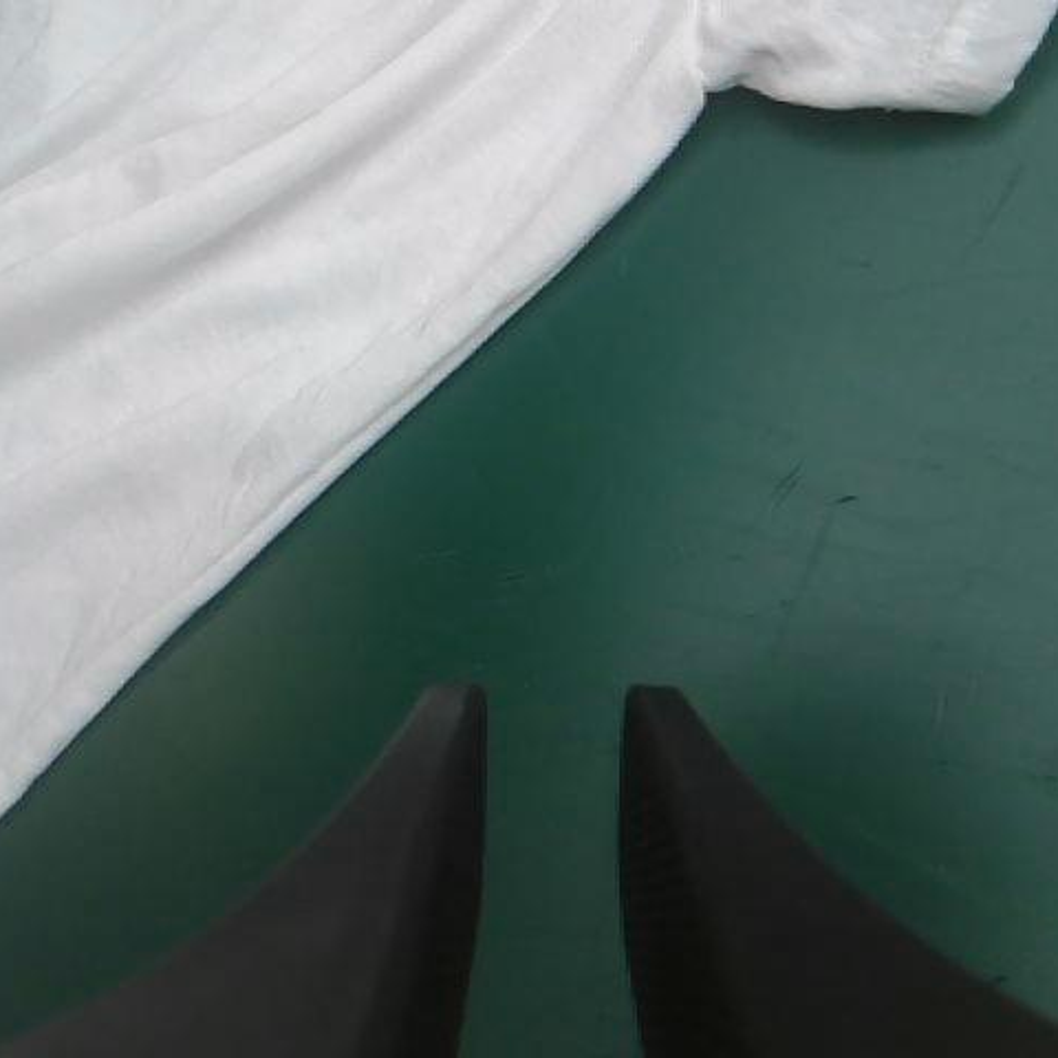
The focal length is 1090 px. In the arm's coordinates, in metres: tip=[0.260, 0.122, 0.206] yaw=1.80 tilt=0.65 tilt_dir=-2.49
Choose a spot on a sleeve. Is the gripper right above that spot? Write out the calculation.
Sleeve: at (818, 54)
Where the gripper would land: (708, 746)
Gap right in the image ~ 0.029 m
Gap up in the image ~ 0.160 m
Image right, in the arm's axes = (cos(yaw), sin(yaw)) = (cos(1.80), sin(1.80)) = (-0.227, 0.974)
Image up, in the arm's axes = (-sin(yaw), cos(yaw)) = (-0.974, -0.227)
Move = gap right * image right + gap up * image up = 0.029 * (-0.227, 0.974) + 0.160 * (-0.974, -0.227) = (-0.162, -0.008) m
Goal = tip + move = (0.260, 0.122) + (-0.162, -0.008) = (0.098, 0.114) m
Length of the move = sqrt((-0.162)**2 + (-0.008)**2) = 0.162 m
Lined up (within 0.02 m)? 0.162 >= 0.02, so no
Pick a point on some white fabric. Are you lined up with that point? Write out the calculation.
White fabric: at (168, 247)
Where the gripper would land: (708, 746)
Gap right in the image ~ -0.139 m
Gap up in the image ~ 0.126 m
Image right, in the arm's axes = (cos(yaw), sin(yaw)) = (cos(1.80), sin(1.80)) = (-0.227, 0.974)
Image up, in the arm's axes = (-sin(yaw), cos(yaw)) = (-0.974, -0.227)
Move = gap right * image right + gap up * image up = -0.139 * (-0.227, 0.974) + 0.126 * (-0.974, -0.227) = (-0.091, -0.164) m
Goal = tip + move = (0.260, 0.122) + (-0.091, -0.164) = (0.169, -0.042) m
Length of the move = sqrt((-0.091)**2 + (-0.164)**2) = 0.188 m
Lined up (within 0.02 m)? 0.188 >= 0.02, so no
